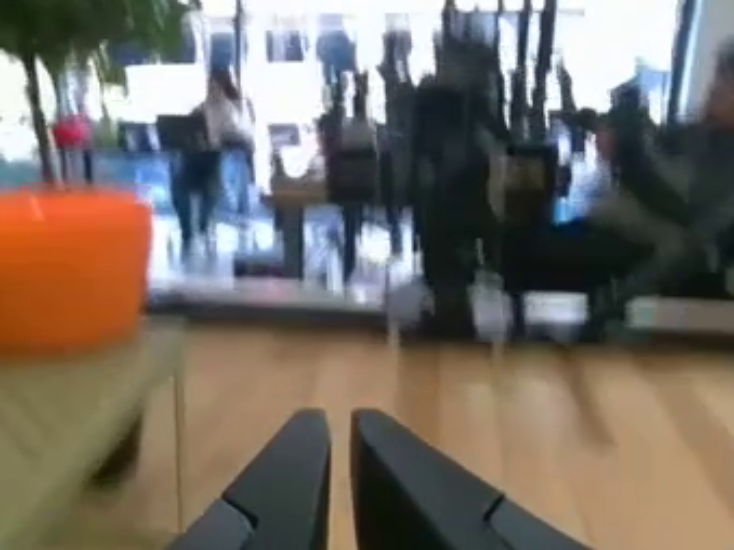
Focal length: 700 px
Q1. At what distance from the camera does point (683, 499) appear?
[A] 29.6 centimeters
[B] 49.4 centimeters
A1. [B] 49.4 centimeters

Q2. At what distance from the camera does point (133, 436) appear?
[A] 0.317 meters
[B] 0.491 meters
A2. [B] 0.491 meters

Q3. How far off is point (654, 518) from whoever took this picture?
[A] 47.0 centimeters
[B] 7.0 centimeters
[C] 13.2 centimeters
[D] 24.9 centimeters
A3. [A] 47.0 centimeters

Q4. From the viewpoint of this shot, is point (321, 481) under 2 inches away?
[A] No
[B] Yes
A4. [A] No

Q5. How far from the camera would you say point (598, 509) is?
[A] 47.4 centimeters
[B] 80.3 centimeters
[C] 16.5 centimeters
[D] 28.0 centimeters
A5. [A] 47.4 centimeters

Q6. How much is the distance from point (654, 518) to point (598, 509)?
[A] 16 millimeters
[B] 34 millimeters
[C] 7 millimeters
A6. [B] 34 millimeters

